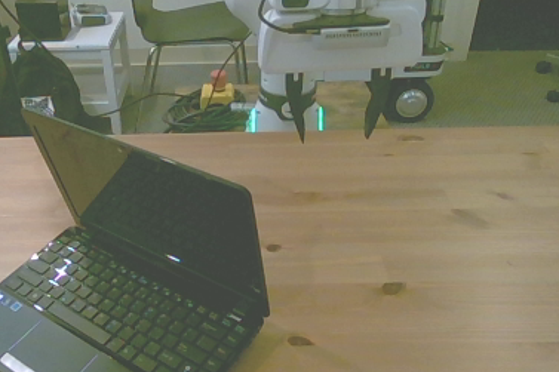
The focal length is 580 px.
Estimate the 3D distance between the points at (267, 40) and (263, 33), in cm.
1.0
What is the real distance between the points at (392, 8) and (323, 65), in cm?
10.0
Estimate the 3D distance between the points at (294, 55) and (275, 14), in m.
0.055
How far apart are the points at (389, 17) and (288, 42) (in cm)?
12.0
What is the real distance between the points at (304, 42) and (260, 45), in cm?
5.3
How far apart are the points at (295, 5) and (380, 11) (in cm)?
10.3
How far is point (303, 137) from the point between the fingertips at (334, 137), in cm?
4.5
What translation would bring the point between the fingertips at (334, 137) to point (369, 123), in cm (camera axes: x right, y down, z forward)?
4.1, -1.6, -2.2
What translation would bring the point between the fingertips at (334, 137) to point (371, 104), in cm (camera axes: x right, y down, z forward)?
3.9, -3.9, -3.4
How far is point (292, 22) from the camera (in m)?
0.672
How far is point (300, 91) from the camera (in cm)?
72.7
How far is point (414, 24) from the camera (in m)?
0.680
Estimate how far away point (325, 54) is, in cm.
69.7
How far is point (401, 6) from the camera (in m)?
0.672
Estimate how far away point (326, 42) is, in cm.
69.1
